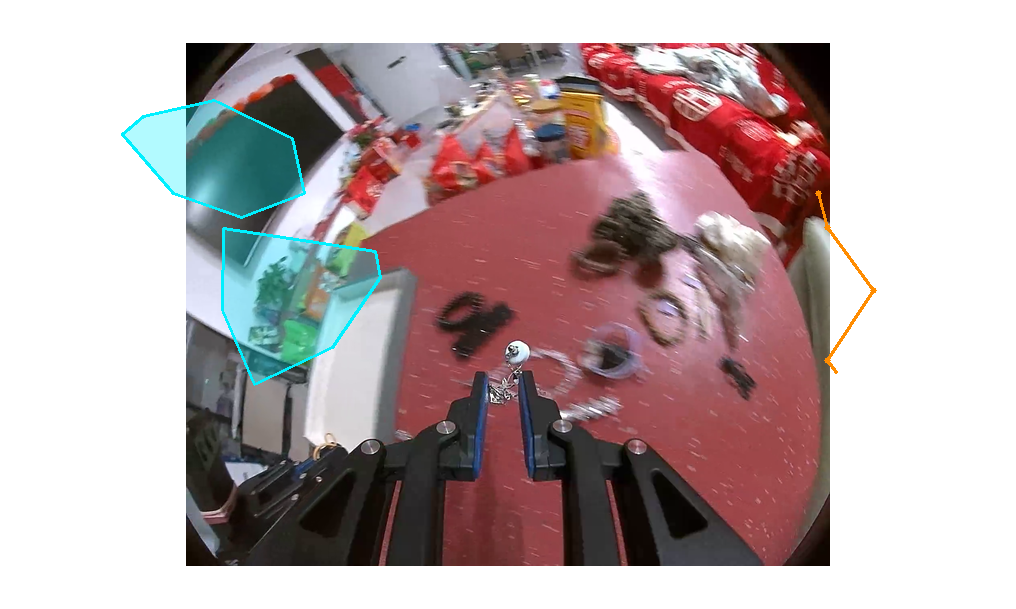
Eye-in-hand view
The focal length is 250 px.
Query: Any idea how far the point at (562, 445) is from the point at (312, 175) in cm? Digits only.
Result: 268.6
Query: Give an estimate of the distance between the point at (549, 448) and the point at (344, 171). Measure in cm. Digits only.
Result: 286.0
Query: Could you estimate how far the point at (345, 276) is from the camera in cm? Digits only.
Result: 146.9
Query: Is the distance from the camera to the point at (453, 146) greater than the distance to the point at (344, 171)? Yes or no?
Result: no
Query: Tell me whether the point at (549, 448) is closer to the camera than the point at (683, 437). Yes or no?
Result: yes
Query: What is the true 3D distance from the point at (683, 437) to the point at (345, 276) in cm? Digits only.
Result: 185.8
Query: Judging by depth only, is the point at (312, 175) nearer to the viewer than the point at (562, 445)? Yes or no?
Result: no
